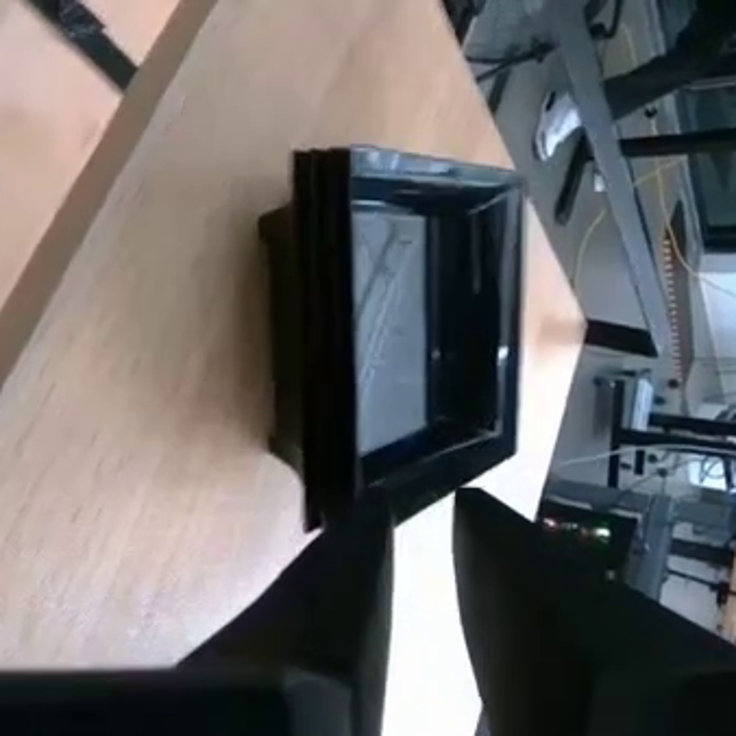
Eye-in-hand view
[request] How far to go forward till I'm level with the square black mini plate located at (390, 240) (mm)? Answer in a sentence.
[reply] The remaining forward travel before the fingers are even with the square black mini plate located at (390, 240) is 36 millimetres.
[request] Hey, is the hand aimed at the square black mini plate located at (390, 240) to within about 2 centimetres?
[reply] no
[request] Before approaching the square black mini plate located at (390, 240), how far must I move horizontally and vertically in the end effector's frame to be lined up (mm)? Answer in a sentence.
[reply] The alignment correction needed for the square black mini plate located at (390, 240) in the gripper's frame is 6 millimetres left and 36 millimetres up.
